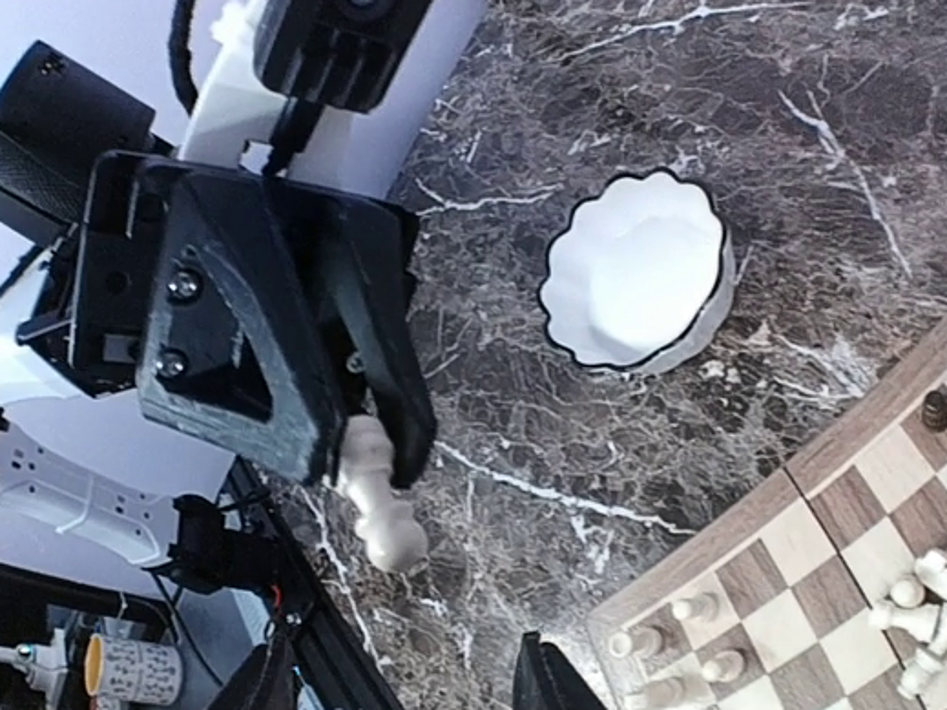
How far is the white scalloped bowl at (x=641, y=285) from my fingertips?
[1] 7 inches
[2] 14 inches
2
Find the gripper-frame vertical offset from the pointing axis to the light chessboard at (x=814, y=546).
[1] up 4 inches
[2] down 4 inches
2
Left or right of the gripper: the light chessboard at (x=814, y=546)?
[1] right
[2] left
1
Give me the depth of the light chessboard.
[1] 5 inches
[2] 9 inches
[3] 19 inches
2
